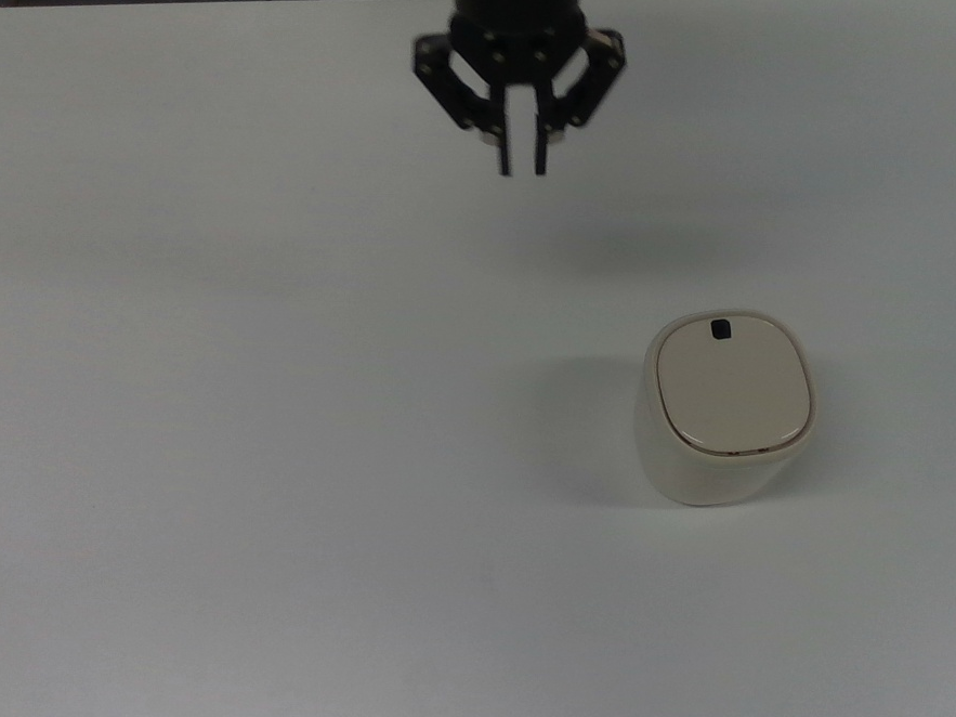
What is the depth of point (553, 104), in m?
0.613
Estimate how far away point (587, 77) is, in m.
0.614
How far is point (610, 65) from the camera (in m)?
0.595
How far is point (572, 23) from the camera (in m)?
0.574
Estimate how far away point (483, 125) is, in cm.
63.7
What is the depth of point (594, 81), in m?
0.605
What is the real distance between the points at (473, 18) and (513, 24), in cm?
2.5
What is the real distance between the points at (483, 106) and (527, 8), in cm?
10.7
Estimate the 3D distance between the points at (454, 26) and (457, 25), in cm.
1.7
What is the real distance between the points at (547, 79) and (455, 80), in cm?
6.3
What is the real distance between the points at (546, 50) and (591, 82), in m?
0.039
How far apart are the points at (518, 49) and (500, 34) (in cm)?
3.9
